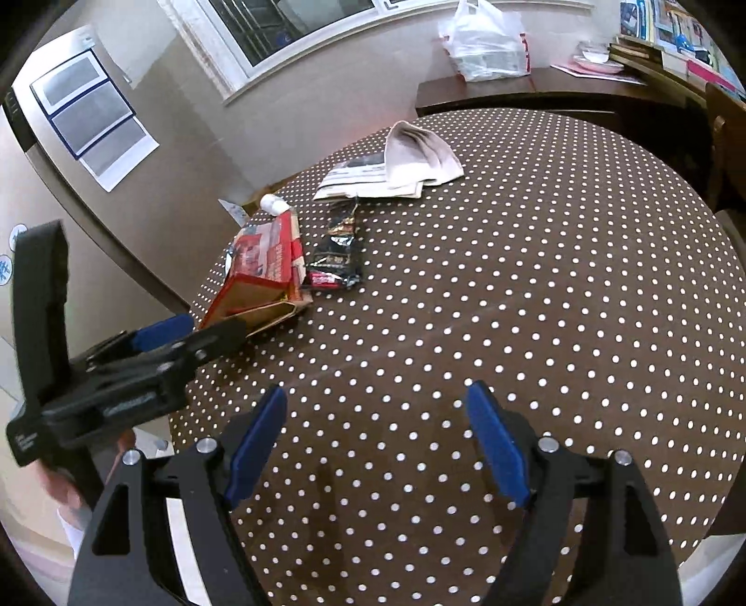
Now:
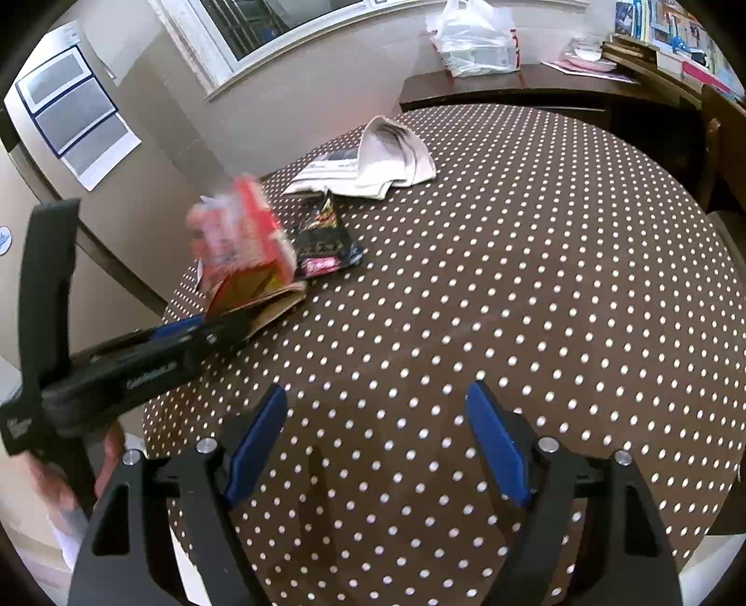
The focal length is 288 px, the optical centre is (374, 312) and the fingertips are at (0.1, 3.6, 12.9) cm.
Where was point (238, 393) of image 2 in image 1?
[246, 396]
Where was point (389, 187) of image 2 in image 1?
[422, 186]
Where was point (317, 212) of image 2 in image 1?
[345, 217]
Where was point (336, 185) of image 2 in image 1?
[367, 188]
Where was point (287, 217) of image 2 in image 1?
[316, 222]
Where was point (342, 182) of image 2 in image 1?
[373, 185]
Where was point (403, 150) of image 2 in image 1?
[425, 154]
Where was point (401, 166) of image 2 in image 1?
[427, 168]
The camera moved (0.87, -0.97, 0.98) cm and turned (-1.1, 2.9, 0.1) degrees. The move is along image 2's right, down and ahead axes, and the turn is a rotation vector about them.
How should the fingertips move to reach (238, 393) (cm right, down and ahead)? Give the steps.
In image 1: (246, 396)
Lens distortion: too large to triangulate
Depth by eye ≈ 17.6 cm
Right of the camera ≈ -9.4 cm
Down from the camera ≈ 5.6 cm
From the fingertips = (right, down, depth) - fingertips = (-9.4, 5.6, 17.6) - (0.1, 3.6, 12.9) = (-9.5, 2.0, 4.7) cm
Is that point where the fingertips would close? no
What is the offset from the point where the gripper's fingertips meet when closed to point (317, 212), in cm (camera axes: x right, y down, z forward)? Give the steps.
In image 1: (345, 217)
Lens distortion: too large to triangulate
Depth by eye ≈ 23.7 cm
Right of the camera ≈ -5.0 cm
Down from the camera ≈ -8.7 cm
From the fingertips = (right, down, depth) - fingertips = (-5.0, -8.7, 23.7) - (0.1, 3.6, 12.9) = (-5.1, -12.3, 10.8) cm
Is that point where the fingertips would close? no
